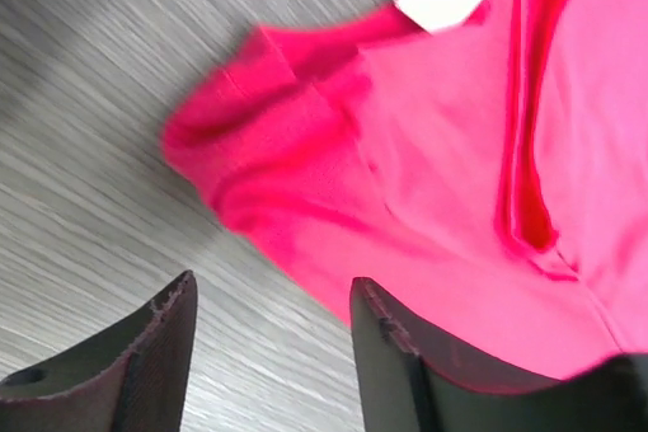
I need the distance between the fingertips and the pink top shirt near (494, 167). Reply in plain English. -> From the fingertips, the distance to the pink top shirt near (494, 167) comes to 0.154 m.
